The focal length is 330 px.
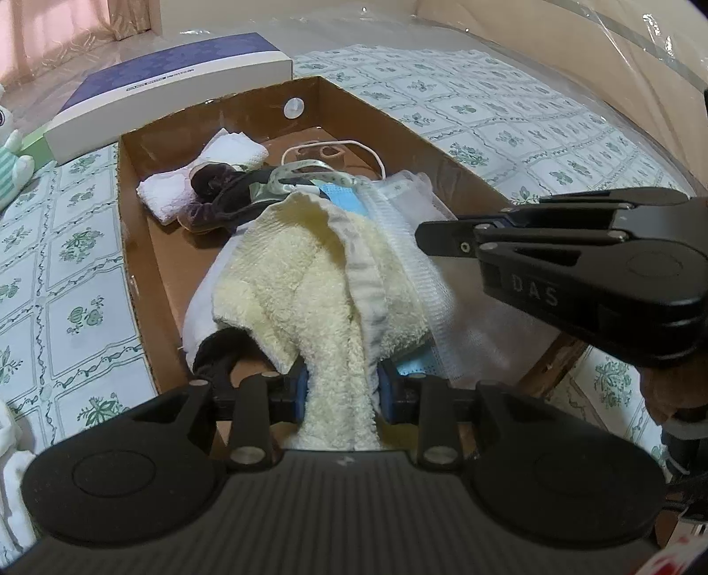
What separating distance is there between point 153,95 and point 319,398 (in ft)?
1.35

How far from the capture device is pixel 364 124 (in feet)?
0.91

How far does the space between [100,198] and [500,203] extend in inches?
14.20

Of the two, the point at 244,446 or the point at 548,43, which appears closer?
the point at 244,446

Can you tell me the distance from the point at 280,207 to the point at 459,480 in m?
0.14

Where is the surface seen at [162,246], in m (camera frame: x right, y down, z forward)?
(-0.142, -0.026, 0.228)

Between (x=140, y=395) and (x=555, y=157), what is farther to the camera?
(x=555, y=157)

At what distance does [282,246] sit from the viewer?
0.515 ft

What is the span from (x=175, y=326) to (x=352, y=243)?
0.419 feet

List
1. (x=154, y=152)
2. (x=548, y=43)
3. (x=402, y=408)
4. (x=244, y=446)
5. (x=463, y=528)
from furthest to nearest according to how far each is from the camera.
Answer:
(x=548, y=43)
(x=154, y=152)
(x=402, y=408)
(x=244, y=446)
(x=463, y=528)

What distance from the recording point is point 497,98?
495 millimetres

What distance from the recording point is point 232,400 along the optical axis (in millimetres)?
86

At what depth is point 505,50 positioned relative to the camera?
0.94 metres

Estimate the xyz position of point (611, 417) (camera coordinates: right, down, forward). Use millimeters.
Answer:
(190, 98, 163)

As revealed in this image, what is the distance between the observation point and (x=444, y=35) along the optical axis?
924mm

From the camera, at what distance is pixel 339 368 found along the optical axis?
0.12 meters

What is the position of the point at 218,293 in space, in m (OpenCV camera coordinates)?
(-0.062, 0.007, 0.154)

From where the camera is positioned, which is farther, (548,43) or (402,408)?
(548,43)

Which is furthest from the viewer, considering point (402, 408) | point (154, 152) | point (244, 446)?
point (154, 152)

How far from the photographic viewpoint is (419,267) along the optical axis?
0.17m

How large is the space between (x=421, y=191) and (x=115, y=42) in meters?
1.86

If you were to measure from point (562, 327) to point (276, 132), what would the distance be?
32.7 cm

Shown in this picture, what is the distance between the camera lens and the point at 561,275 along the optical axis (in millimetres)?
78
